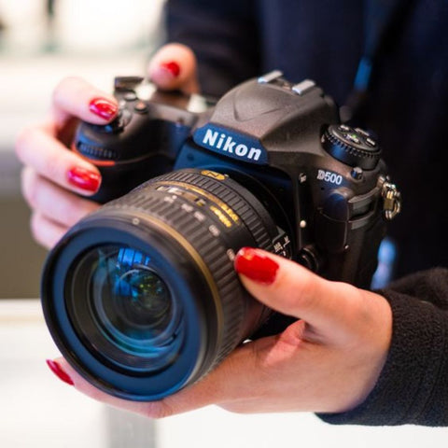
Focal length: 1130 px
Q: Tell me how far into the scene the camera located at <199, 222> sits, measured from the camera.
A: 45.8 cm
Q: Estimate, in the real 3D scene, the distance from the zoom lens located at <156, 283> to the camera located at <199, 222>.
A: 3.2 cm
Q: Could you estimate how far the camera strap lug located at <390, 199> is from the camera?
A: 51.8 cm
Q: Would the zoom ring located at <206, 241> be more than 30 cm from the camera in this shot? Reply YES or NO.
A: YES
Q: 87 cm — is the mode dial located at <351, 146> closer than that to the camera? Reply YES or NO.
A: YES
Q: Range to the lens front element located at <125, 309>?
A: 48.6 cm
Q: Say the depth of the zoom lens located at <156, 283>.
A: 46.7 cm
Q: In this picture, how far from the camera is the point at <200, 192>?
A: 48.2 cm
